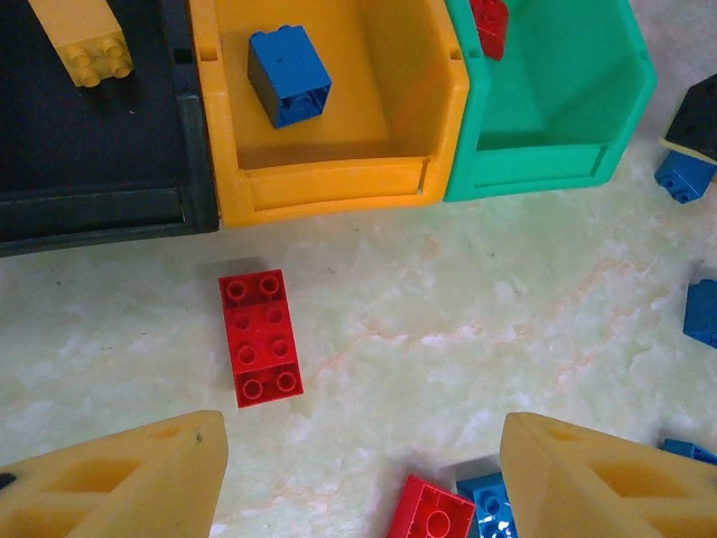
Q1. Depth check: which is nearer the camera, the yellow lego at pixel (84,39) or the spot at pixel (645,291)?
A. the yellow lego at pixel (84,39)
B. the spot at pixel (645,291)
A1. A

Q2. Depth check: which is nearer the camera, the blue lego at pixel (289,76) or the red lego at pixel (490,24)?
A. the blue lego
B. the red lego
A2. A

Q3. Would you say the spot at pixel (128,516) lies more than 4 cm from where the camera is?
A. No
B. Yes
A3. B

